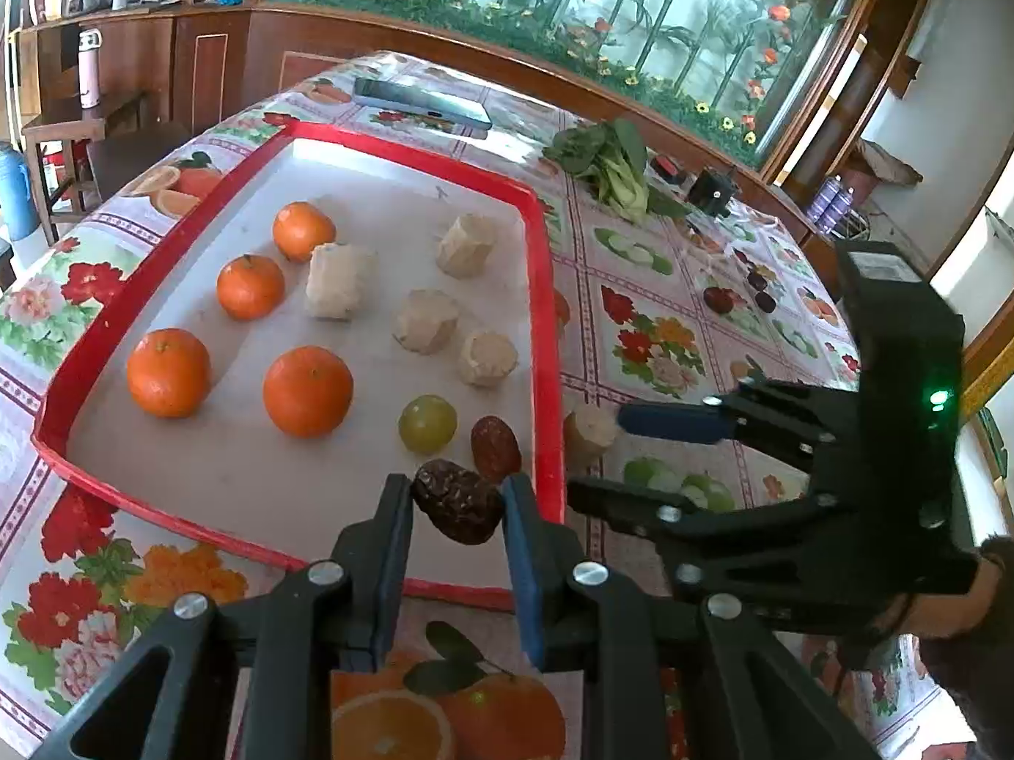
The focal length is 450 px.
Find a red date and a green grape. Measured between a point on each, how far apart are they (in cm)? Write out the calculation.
Red date: at (493, 448), depth ≈ 18.5 cm
Green grape: at (426, 425), depth ≈ 17.5 cm
Offset across the image ≈ 2.9 cm
Depth offset = 18.5 - 17.5 = 1.0 cm
Total distance = √(offset across the image² + depth offset²) = √(2.9² + 1.0²) = 3.1 cm
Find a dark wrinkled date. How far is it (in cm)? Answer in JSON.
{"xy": [457, 499], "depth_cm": 11.3}
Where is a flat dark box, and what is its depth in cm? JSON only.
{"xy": [421, 96], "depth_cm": 46.4}
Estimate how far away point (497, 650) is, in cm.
14.5
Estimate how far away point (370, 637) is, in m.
0.065
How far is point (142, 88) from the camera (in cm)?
94.6
